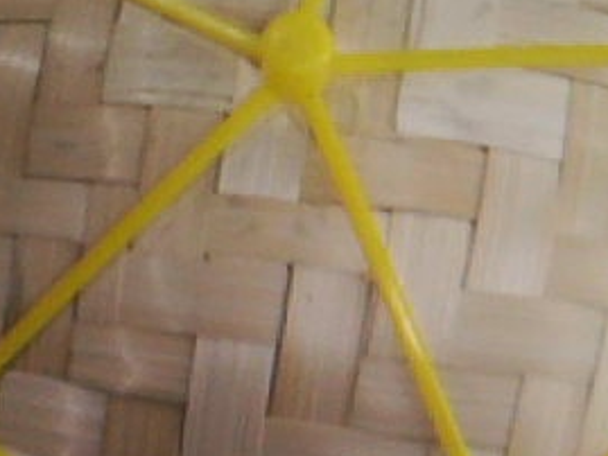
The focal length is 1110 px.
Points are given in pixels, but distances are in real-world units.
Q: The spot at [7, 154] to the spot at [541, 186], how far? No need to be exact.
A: 0.11 m.
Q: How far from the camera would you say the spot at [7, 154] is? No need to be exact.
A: 0.23 m.
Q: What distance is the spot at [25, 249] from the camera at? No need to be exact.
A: 0.23 m.
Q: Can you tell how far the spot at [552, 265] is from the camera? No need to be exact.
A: 0.23 m.
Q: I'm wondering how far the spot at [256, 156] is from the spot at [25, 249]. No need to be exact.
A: 0.05 m.
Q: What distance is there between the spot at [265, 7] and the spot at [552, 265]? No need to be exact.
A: 0.08 m.
